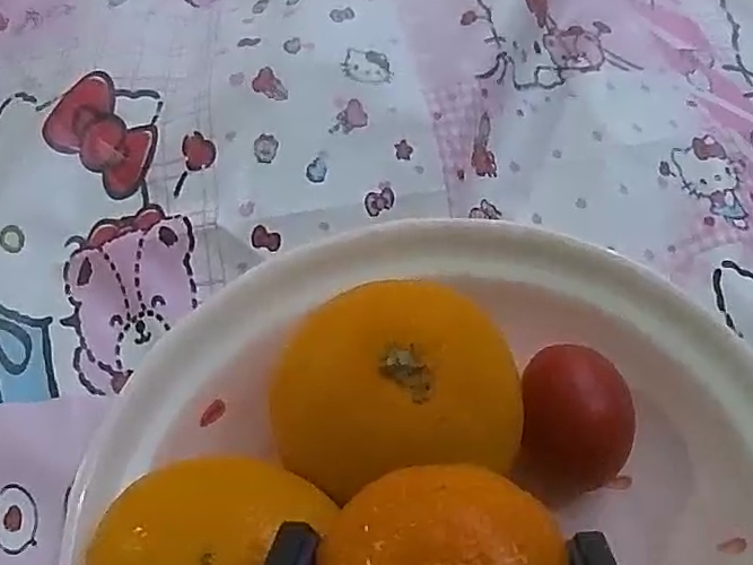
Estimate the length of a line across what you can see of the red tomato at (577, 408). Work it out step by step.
True size ≈ 4.2 cm
Edge pixels: (569, 501), (584, 345)
Size in the image = √((584 − 569)² + (501 − 345)²) = 157 px
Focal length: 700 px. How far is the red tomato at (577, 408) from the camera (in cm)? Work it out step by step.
Depth = focal length × true size ÷ size in the image = 700 × 4.2 ÷ 157 = 18.7 cm
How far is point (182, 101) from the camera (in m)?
0.216
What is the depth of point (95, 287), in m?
0.191
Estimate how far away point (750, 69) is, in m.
0.252
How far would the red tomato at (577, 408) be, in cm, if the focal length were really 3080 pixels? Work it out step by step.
Depth = focal length × true size ÷ size in the image = 3080 × 4.2 ÷ 157 = 82.4 cm
